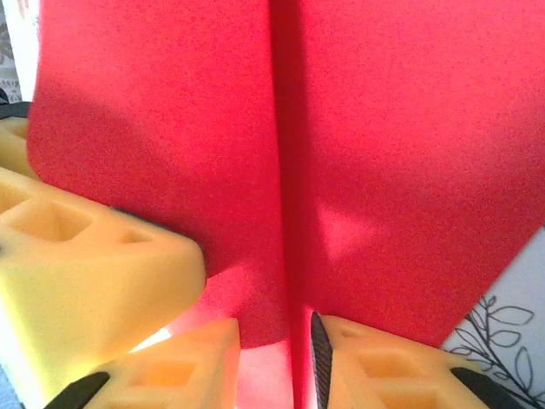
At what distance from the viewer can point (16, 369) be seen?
2.06 inches

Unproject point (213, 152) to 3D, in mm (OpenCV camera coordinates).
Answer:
(-14, -12, 79)

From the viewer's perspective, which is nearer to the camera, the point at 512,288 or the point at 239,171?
the point at 512,288

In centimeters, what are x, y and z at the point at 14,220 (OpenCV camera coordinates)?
(-4.6, 0.3, 6.0)

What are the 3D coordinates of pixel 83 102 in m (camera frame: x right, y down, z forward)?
(-0.043, -0.023, 0.076)

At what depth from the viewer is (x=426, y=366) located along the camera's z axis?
6.3 cm

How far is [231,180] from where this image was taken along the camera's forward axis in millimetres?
81

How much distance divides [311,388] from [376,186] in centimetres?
6.7

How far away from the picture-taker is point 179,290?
6.8cm

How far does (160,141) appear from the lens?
3.12 inches

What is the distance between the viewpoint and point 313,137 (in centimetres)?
7.4

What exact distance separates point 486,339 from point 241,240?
0.056 m

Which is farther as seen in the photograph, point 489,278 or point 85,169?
point 85,169

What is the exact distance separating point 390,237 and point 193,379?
47 mm

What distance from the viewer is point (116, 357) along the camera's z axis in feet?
0.216

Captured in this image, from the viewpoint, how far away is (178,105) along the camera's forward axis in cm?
7.6

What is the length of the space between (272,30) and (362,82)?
2.2 cm

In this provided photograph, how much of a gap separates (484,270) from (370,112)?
0.036 metres

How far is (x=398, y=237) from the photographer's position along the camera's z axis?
6.9cm

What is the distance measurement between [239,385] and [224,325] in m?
0.034
